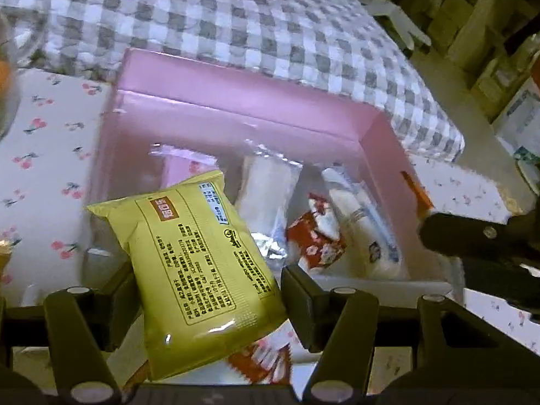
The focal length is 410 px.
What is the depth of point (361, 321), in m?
0.085
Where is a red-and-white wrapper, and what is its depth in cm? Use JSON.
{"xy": [261, 359], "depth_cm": 18.5}
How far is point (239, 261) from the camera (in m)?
0.145
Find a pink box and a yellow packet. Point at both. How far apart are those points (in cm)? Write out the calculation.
Pink box: at (242, 91), depth ≈ 35.7 cm
Yellow packet: at (201, 271), depth ≈ 14.0 cm
Gap across the image ≈ 11.4 cm
Depth gap = 35.7 - 14.0 = 21.7 cm
Total distance = sqrt(gap across the image^2 + depth gap^2) = sqrt(11.4^2 + 21.7^2) = 24.5 cm
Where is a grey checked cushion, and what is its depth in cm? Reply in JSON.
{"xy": [214, 19], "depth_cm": 36.4}
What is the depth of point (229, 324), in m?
0.128
